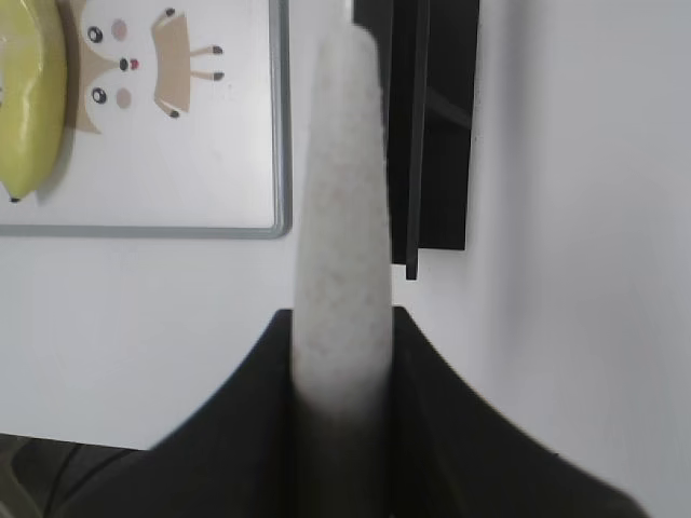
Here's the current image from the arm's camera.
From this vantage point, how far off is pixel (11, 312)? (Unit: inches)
15.6 in.
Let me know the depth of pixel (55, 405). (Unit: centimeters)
40.3 cm.
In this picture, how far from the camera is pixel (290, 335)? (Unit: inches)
4.0 in.
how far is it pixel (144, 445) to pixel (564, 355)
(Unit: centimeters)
30.6 cm.
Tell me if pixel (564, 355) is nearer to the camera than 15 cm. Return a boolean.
False
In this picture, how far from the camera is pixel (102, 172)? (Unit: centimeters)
36.7 cm.
